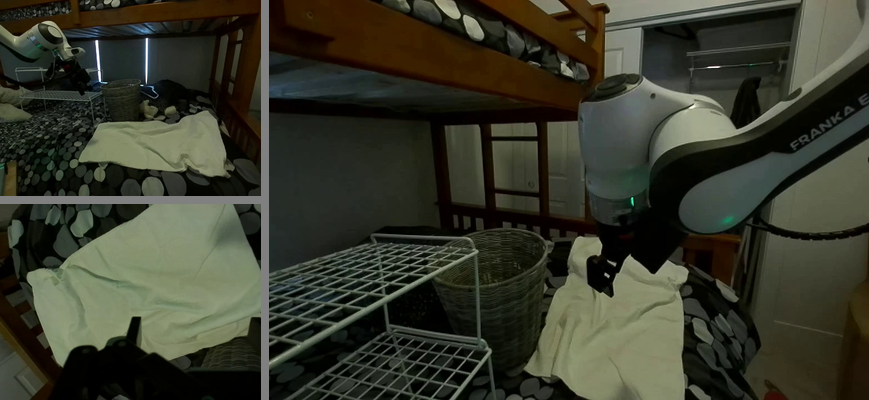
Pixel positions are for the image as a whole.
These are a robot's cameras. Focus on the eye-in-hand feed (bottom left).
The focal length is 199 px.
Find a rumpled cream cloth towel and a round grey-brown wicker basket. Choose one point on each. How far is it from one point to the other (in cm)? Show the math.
Rumpled cream cloth towel: at (171, 263), depth ≈ 43.5 cm
Round grey-brown wicker basket: at (231, 353), depth ≈ 44.1 cm
Difference in the image plane ≈ 23.7 cm
Depth difference = 44.1 − 43.5 = 0.6 cm
Straight-line distance = √(difference in the image plane² + depth difference²) = √(23.7² + 0.6²) = 23.7 cm
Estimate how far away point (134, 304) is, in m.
0.519
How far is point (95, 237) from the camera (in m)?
0.509
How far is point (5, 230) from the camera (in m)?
1.648
